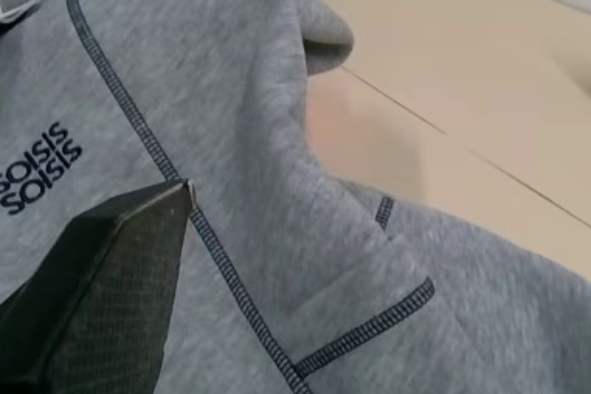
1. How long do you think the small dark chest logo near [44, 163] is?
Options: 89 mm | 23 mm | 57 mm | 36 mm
36 mm
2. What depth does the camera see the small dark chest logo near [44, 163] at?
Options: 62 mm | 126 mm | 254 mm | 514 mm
254 mm
